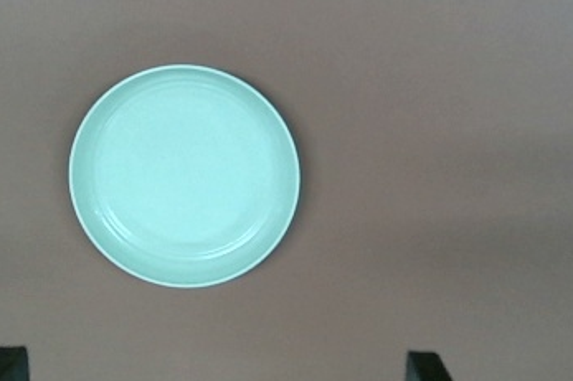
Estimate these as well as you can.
Prompt: Quick check: the green plate at column 184, row 175 wider than 120 mm?
Response: Yes

Prompt: How far is the green plate at column 184, row 175 from where the picture was taken, in mm? A rough figure will do. Leave out the unit.
Response: 570

